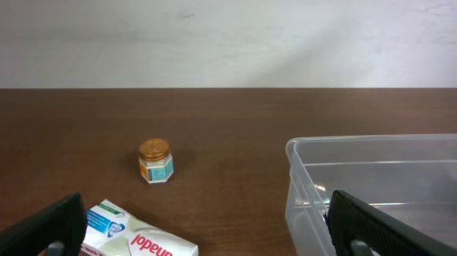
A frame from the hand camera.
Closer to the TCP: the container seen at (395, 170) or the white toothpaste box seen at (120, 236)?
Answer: the white toothpaste box
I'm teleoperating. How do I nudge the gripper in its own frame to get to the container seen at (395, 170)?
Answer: 0.217 metres right, 0.110 metres down, 0.162 metres forward
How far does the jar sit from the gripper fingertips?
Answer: 0.239 metres
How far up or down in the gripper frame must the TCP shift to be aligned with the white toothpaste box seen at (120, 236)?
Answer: 0.135 metres down
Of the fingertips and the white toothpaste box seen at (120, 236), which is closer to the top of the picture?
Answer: the fingertips
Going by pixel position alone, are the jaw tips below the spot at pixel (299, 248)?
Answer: no
